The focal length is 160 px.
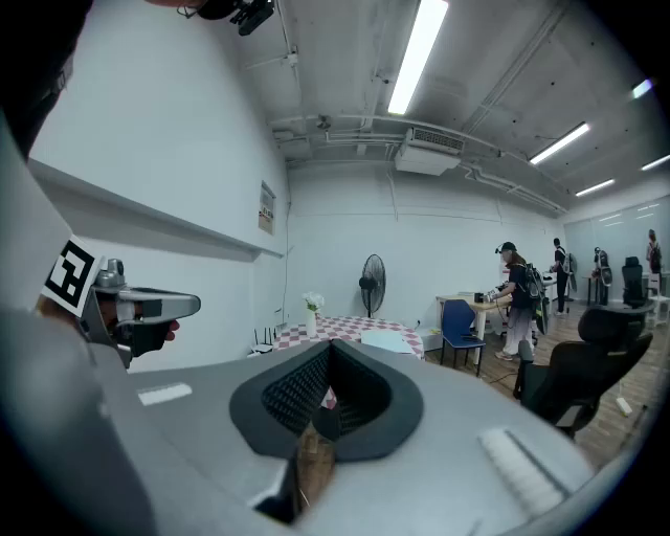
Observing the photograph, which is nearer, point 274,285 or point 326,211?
point 274,285

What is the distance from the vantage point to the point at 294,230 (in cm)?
239.1

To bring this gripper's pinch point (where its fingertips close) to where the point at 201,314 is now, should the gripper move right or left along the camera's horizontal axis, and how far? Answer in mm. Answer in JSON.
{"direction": "left", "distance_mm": 899}

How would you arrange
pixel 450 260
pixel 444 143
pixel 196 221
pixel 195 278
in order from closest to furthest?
pixel 196 221, pixel 195 278, pixel 444 143, pixel 450 260

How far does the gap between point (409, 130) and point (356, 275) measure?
7.054ft

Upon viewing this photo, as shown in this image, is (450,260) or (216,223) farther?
(450,260)

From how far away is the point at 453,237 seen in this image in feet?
7.49

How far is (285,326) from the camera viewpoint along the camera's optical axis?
7.051ft

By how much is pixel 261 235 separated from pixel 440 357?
264.4 cm

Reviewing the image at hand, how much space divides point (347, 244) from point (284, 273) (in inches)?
40.65

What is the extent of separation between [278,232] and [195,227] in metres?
1.32

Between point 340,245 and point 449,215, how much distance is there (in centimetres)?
197.3

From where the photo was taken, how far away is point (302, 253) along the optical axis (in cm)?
236.3

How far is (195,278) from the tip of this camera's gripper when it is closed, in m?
1.19

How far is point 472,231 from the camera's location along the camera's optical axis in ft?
7.46

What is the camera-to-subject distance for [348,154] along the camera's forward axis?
2.33 metres

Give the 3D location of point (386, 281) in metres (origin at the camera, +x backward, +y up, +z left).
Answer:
(-2.283, -0.266, -0.815)

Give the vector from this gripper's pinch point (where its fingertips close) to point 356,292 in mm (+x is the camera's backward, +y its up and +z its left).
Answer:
(-2183, -378, -365)

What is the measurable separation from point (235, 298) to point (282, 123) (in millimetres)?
2097

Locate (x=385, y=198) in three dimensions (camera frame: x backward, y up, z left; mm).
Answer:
(-2364, 1036, -858)

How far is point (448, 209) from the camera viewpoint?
7.586 feet

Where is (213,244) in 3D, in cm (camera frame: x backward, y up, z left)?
(-105.8, 14.5, 91.8)

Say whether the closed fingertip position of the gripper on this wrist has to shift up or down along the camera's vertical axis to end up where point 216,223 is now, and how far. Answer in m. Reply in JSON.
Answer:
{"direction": "up", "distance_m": 0.313}

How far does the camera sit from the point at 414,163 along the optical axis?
2.01 meters

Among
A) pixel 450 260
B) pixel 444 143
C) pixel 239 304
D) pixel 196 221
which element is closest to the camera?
pixel 196 221

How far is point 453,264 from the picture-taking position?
7.405 feet
